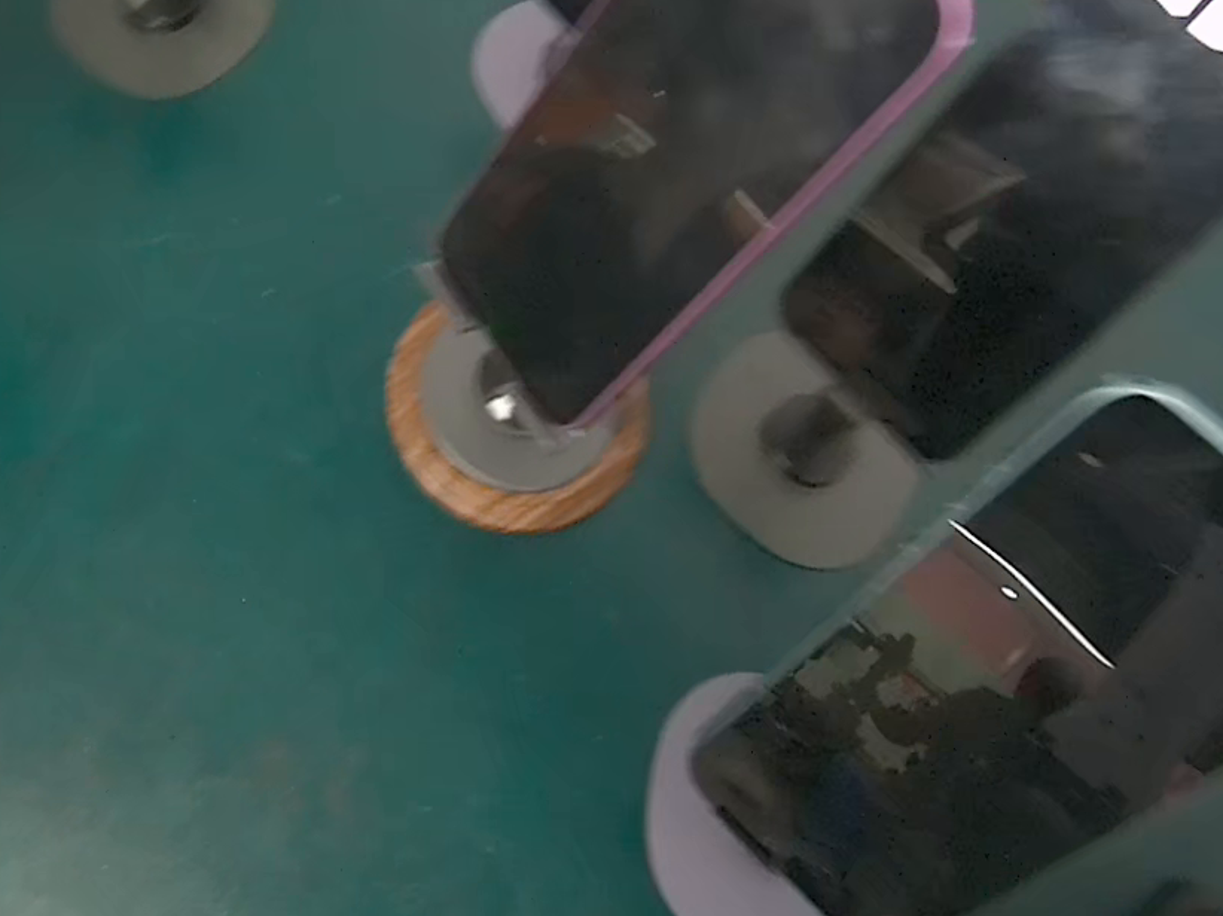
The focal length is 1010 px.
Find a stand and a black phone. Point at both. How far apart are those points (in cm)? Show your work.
Stand: at (503, 470), depth ~ 34.5 cm
Black phone: at (1198, 49), depth ~ 24.8 cm
Gap across the image ~ 19.7 cm
Depth gap = 34.5 - 24.8 = 9.7 cm
Distance = sqrt(gap across the image**2 + depth gap**2) = sqrt(19.7**2 + 9.7**2) = 22.0 cm
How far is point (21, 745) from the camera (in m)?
0.304
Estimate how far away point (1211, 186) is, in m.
0.255
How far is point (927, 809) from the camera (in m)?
0.234
